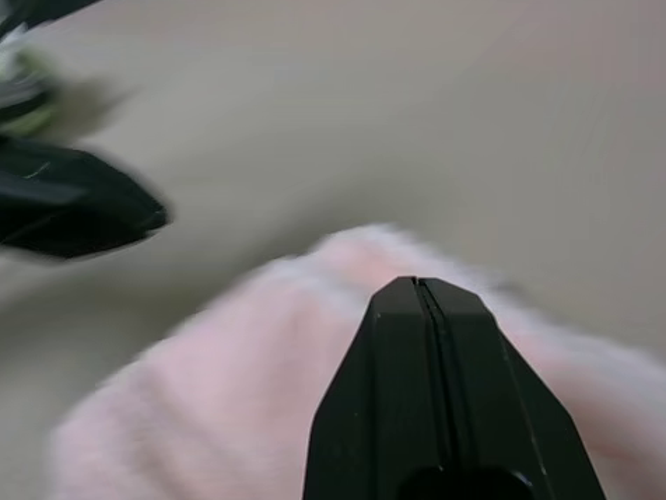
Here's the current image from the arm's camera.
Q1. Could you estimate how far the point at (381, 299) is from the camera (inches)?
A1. around 3.2 inches

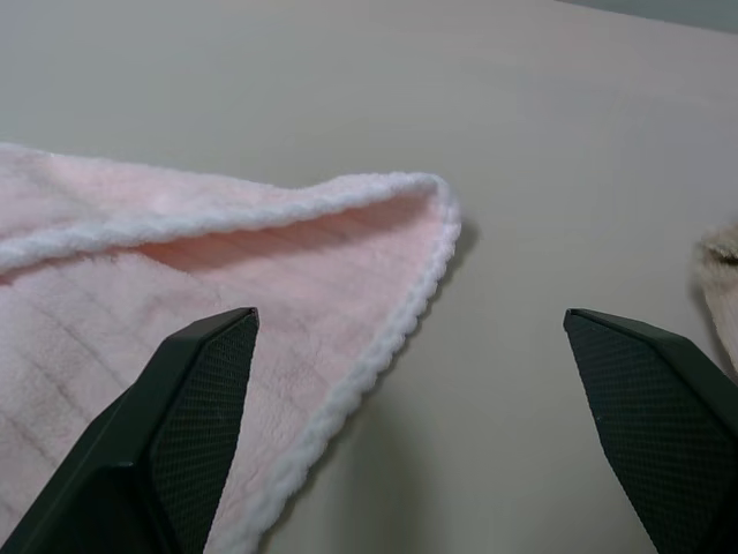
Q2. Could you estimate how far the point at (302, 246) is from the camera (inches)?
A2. around 6.5 inches

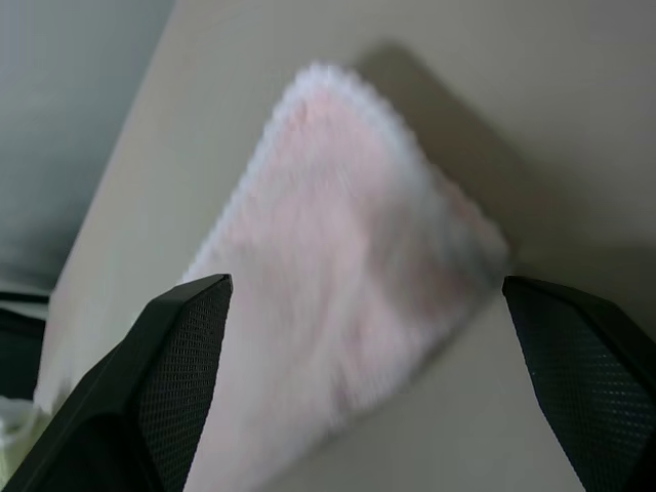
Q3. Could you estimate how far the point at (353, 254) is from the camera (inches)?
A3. around 5.0 inches

